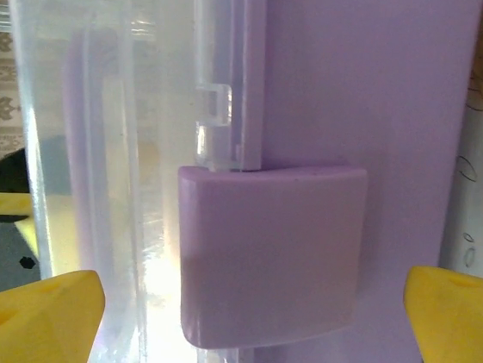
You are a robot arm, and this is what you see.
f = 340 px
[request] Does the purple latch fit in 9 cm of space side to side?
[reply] yes
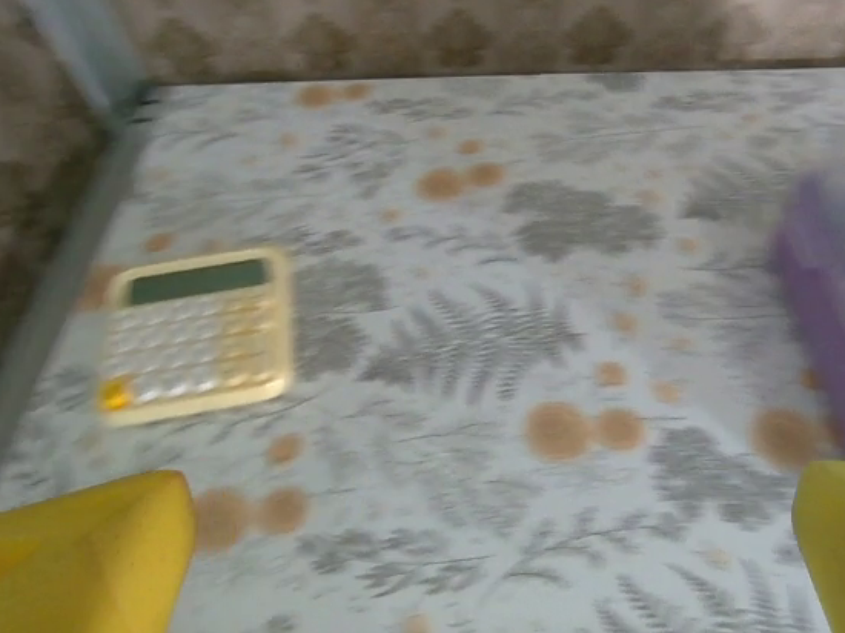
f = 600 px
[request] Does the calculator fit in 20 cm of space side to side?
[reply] yes
